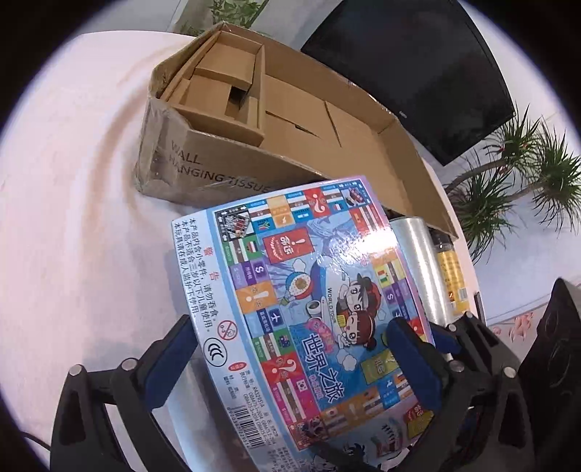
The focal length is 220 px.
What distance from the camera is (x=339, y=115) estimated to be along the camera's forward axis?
0.366 meters

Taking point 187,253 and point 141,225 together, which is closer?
point 187,253

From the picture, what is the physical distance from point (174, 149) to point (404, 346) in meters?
0.155

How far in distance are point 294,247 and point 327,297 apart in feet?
0.098

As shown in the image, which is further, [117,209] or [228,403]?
[117,209]

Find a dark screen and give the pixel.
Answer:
(410, 69)

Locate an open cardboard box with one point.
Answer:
(298, 120)

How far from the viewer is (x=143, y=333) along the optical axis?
0.346ft

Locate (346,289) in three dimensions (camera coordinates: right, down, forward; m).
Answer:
(0.028, 0.021, 0.110)

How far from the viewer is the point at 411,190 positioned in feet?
1.166

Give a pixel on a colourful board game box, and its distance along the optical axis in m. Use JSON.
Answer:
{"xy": [312, 301], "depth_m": 0.105}

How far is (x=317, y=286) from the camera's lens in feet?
0.353

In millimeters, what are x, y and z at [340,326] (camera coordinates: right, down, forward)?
(24, 39, 104)

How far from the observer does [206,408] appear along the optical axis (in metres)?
0.107

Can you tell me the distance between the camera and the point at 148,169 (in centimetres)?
11.8

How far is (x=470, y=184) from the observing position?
94.5 cm

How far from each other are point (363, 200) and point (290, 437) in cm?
13.8

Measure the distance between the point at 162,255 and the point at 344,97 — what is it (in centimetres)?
42.6

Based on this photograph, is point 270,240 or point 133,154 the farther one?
point 133,154

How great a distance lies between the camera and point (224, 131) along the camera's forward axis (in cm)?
11.1
